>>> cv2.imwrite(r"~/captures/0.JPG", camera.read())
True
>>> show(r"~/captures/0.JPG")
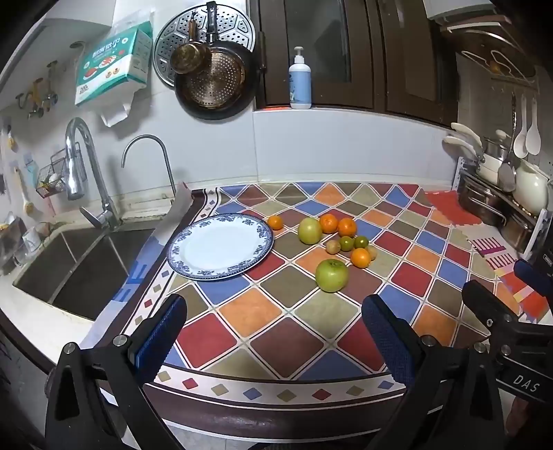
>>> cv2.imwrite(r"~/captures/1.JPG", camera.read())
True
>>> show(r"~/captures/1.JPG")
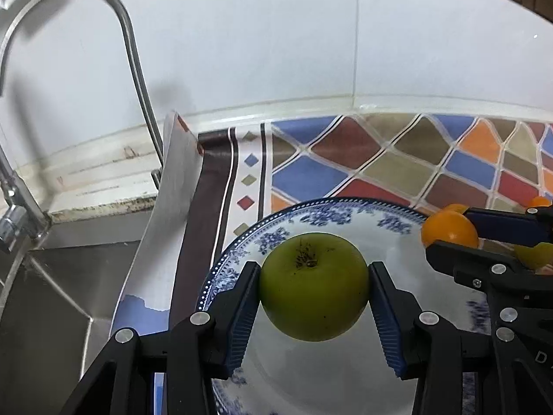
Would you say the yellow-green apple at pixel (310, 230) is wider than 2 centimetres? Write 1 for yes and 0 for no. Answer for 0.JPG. 1
